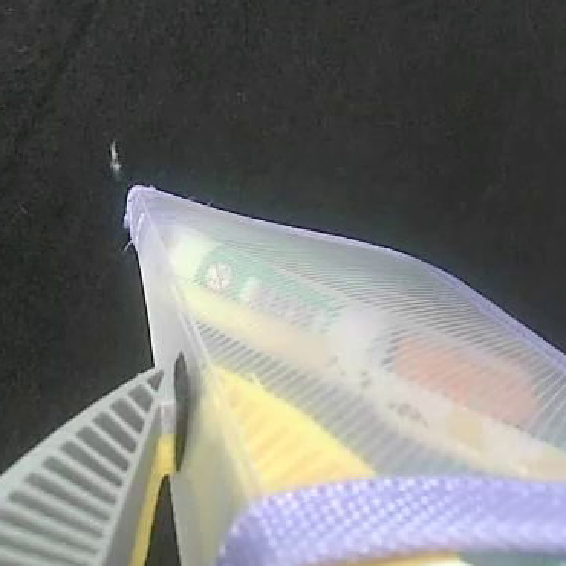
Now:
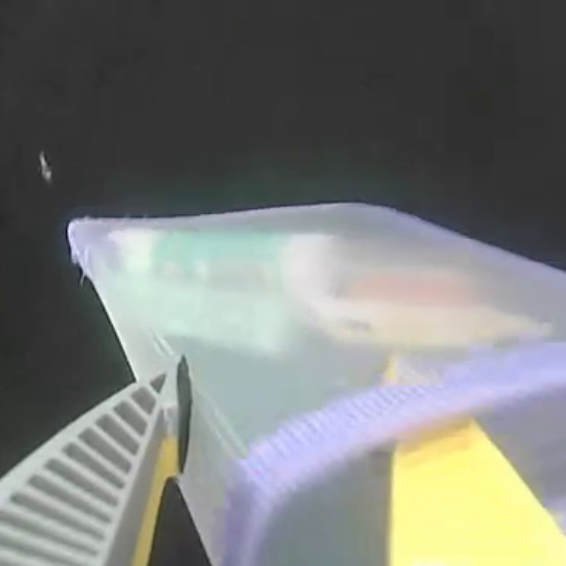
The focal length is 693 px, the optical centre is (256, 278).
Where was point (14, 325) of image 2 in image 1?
[57, 324]
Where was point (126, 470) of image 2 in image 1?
on the gripper
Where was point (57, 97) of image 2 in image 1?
[139, 85]
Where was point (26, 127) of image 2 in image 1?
[102, 113]
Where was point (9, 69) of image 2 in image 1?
[93, 47]
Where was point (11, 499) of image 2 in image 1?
on the gripper
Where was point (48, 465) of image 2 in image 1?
on the gripper
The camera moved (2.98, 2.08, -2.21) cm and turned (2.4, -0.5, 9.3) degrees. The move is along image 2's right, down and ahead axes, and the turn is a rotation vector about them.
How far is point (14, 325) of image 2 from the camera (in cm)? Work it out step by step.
Same point in image 1: (57, 324)
Lens distortion: small
Corrected for the turn = (57, 324) rotated by (-2.4, 0.5, -9.3) degrees = (75, 384)
Shift in x = 75 − 14 = 61 px
Pixels from centre = 75 − 256 = -181 px
Depth = (focal length × move right − pixels from centre × move ahead) / shift = (693 × 2.98 − (-181) × (-2.21)) / 61 = (2065.14 − 400.01) / 61 = 1665.13 / 61 = 27.3 cm
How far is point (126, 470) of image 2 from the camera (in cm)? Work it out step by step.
Same point in image 1: it moves with the camera, so can't triangulate
Depth by eye ≈ 10.3 cm
